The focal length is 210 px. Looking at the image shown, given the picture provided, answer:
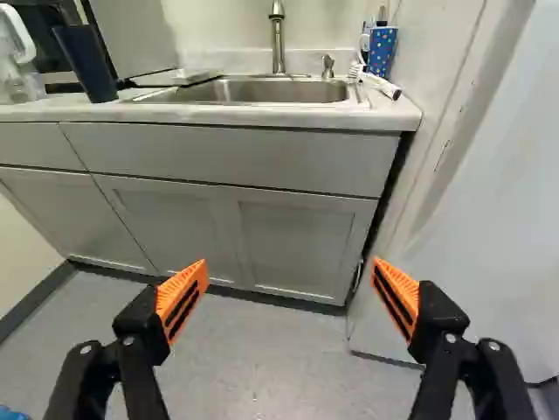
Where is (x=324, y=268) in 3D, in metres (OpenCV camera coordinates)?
(0.134, 0.177, 0.752)

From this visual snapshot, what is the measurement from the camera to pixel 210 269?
90.5 cm

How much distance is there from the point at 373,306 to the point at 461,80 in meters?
0.609

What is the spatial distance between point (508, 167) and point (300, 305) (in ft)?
2.850

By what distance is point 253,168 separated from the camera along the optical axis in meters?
0.541

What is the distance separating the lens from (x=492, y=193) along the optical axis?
12.44 inches

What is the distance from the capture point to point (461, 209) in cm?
34.2

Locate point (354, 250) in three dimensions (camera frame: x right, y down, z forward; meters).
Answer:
(0.214, 0.102, 0.666)

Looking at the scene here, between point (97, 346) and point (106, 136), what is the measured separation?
671 mm

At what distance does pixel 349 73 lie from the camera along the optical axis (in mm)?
629

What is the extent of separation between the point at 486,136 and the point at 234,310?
101.5 cm

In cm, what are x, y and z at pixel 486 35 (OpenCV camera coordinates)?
(23.7, -21.8, 23.4)

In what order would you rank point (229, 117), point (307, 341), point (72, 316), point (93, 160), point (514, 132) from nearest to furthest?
point (514, 132)
point (229, 117)
point (93, 160)
point (307, 341)
point (72, 316)

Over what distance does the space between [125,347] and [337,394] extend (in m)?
0.876

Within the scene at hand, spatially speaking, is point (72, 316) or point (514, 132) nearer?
point (514, 132)

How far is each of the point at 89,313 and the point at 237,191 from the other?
3.431 feet

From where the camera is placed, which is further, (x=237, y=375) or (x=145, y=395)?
(x=237, y=375)

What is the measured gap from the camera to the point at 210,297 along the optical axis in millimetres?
1019

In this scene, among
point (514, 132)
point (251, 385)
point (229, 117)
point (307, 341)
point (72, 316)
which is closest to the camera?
point (514, 132)

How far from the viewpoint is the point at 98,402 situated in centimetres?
9.4

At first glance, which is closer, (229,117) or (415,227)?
(415,227)

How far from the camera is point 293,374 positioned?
0.776 m

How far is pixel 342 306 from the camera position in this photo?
37.96 inches
